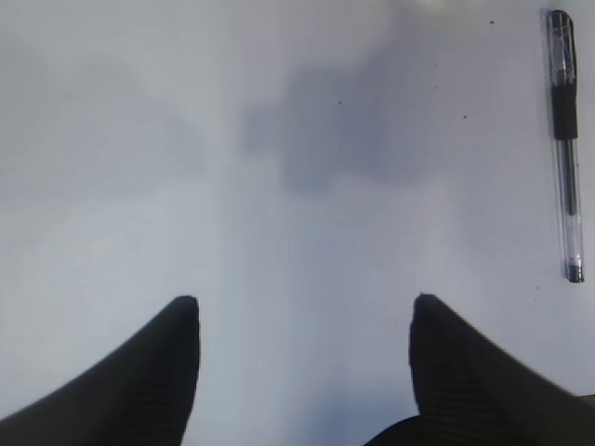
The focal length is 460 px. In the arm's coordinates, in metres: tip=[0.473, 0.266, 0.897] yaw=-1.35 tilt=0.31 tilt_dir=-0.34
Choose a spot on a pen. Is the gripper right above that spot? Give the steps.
Pen: at (561, 39)
Where the gripper would land: (263, 242)
Error right in the image: about 0.160 m
Error up in the image: about 0.110 m
Image right, in the arm's axes = (cos(yaw), sin(yaw)) = (cos(-1.35), sin(-1.35)) = (0.219, -0.976)
Image up, in the arm's axes = (-sin(yaw), cos(yaw)) = (0.976, 0.219)
Move = error right * image right + error up * image up = 0.160 * (0.219, -0.976) + 0.110 * (0.976, 0.219) = (0.142, -0.132) m
Goal = tip + move = (0.473, 0.266) + (0.142, -0.132) = (0.615, 0.134) m
Distance to move = sqrt(0.142^2 + (-0.132)^2) = 0.194 m
Lined up (within 0.02 m)? 0.194 >= 0.02, so no
